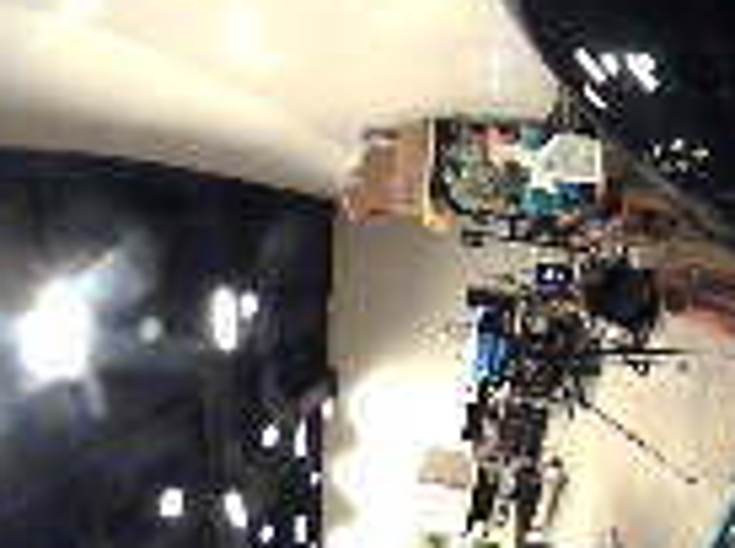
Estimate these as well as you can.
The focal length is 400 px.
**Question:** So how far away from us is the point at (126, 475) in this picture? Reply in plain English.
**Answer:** Somewhere near 9.5 ft.

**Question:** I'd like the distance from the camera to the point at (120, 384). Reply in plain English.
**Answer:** Roughly 9.8 ft.

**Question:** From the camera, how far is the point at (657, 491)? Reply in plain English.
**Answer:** Maybe 5.2 ft.

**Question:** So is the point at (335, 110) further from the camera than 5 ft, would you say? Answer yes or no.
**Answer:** yes

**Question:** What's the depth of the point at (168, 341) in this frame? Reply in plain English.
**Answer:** Maybe 11.4 ft.

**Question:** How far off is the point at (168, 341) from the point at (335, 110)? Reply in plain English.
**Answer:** Roughly 8.5 ft.

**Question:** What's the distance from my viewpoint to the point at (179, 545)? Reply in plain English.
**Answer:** Close to 10.9 ft.

